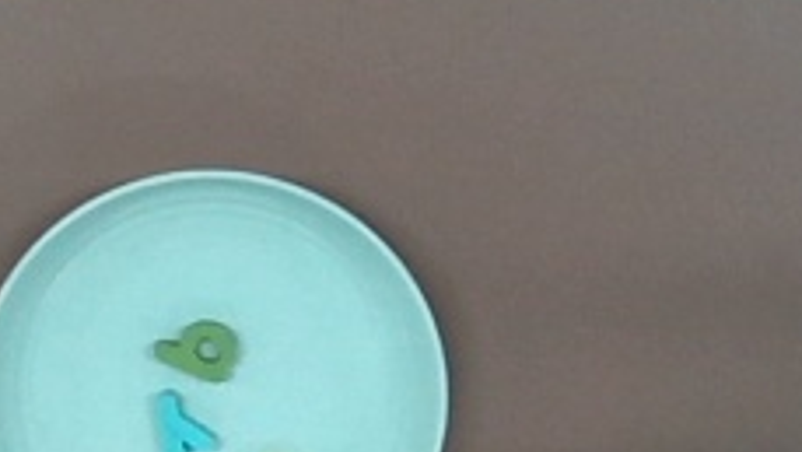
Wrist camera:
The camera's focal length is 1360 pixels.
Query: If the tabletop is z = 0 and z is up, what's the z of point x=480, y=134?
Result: 0.0 in
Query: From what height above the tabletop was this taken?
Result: 22.4 in
